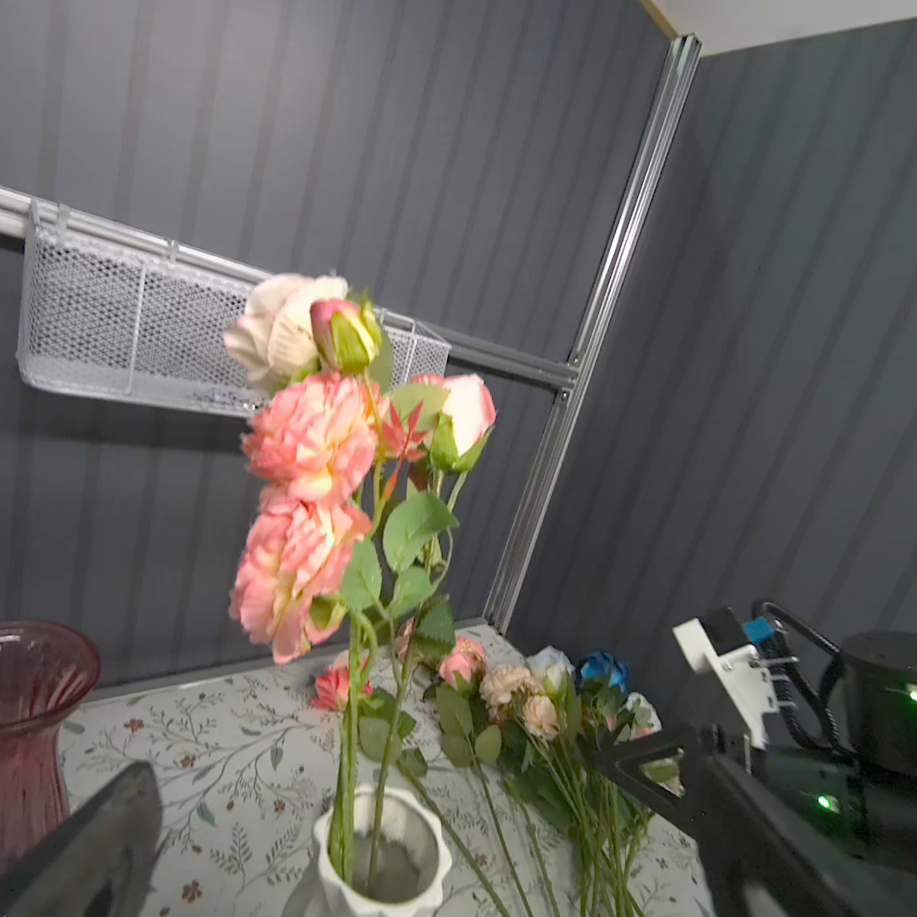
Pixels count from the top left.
When painting this scene from back to front, would the deep blue rose at [599, 666] be painted before the pink rose at [305, 535]?
yes

Sweeping across the picture rightward, which of the pink rose at [305, 535] or the deep blue rose at [599, 666] gets touched first?
the pink rose

If the deep blue rose at [599, 666] is dragged toward the pink rose at [305, 535], which side of the deep blue rose at [599, 666] leads, left or right?
left

